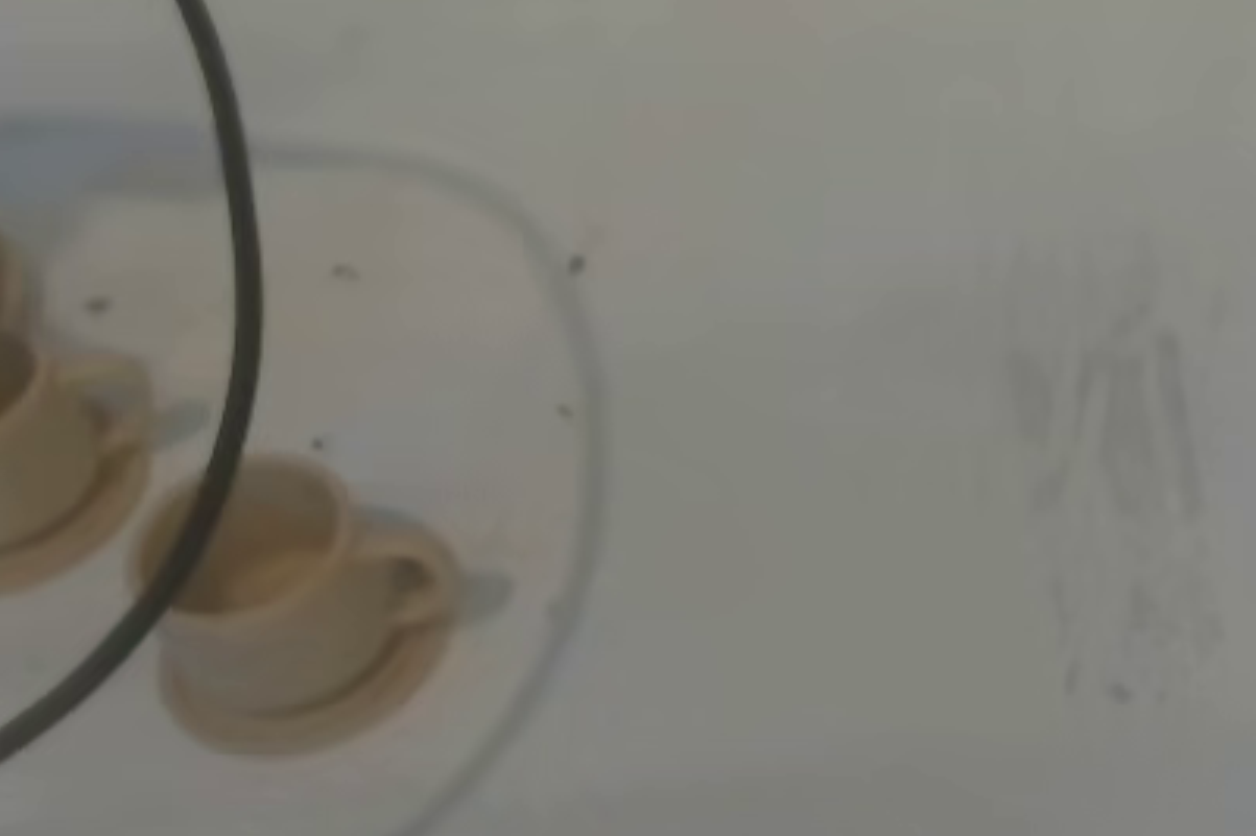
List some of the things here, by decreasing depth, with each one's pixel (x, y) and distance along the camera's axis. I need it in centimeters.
1. beige saucer: [415, 652]; 46.2 cm
2. beige cup: [295, 596]; 42.0 cm

